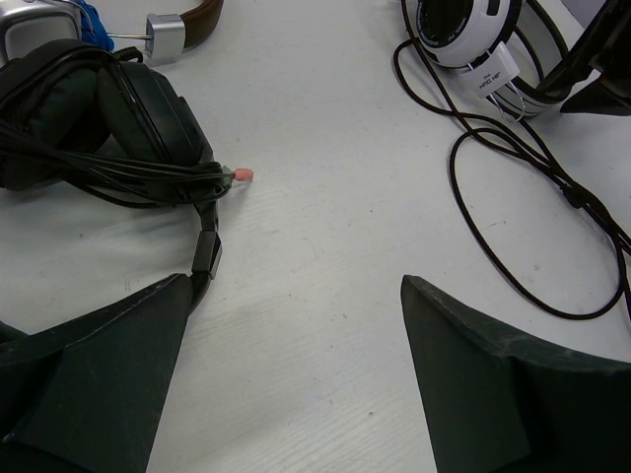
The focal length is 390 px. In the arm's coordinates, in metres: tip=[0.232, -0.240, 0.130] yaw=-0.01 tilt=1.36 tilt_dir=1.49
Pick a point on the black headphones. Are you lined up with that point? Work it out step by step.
Black headphones: at (94, 113)
Going straight down, the gripper lands at: (246, 343)
Gap right in the picture ≈ -0.103 m
Gap up in the picture ≈ 0.104 m
Picture right, in the arm's axes = (cos(yaw), sin(yaw)) = (cos(-0.01), sin(-0.01)) = (1.000, -0.010)
Picture up, in the arm's axes = (-sin(yaw), cos(yaw)) = (0.010, 1.000)
Move = gap right × picture right + gap up × picture up = -0.103 × (1.000, -0.010) + 0.104 × (0.010, 1.000) = (-0.102, 0.105) m
Target = tip + move = (0.232, -0.240) + (-0.102, 0.105) = (0.130, -0.135) m
Length of the move = √((-0.102)² + 0.105²) = 0.146 m
Lined up (within 0.02 m)? 0.146 ≥ 0.02, so no
